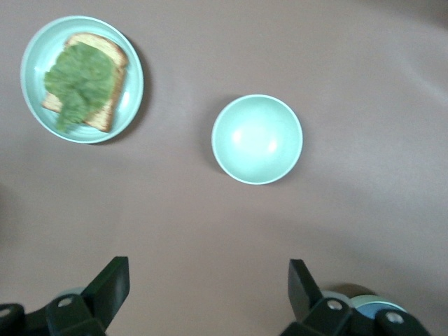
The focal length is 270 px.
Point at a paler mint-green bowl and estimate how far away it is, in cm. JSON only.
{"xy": [257, 138], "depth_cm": 45.1}
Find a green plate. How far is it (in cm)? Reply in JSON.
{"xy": [31, 49], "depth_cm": 43.5}
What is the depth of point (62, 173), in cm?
48.1
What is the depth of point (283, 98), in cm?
45.4
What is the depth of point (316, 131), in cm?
45.8
